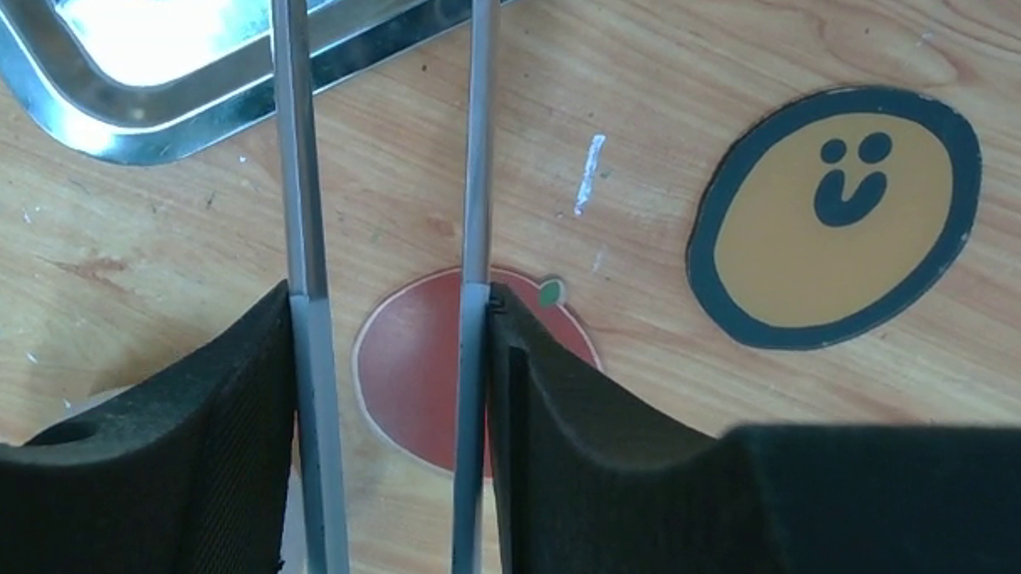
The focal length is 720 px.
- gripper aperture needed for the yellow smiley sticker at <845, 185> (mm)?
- roughly 92 millimetres
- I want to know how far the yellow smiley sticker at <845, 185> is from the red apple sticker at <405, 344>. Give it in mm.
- roughly 146 millimetres
